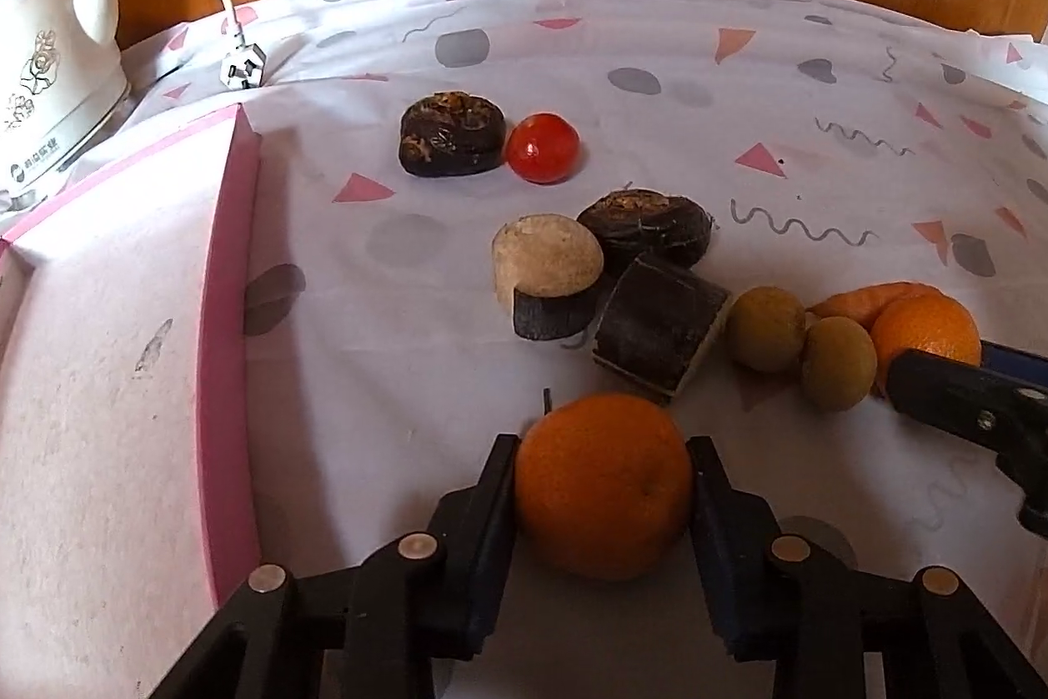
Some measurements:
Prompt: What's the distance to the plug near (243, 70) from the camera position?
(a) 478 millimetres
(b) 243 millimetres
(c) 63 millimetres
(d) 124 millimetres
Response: b

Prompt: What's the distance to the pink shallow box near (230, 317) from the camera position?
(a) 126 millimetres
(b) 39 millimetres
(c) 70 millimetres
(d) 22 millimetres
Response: a

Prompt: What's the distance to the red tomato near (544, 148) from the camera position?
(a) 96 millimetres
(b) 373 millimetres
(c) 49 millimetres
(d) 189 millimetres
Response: d

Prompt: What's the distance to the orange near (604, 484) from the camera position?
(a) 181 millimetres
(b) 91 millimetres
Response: b

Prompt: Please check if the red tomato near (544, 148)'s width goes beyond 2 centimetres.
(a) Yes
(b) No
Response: a

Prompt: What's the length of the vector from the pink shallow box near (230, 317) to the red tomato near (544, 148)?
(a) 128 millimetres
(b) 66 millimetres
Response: a

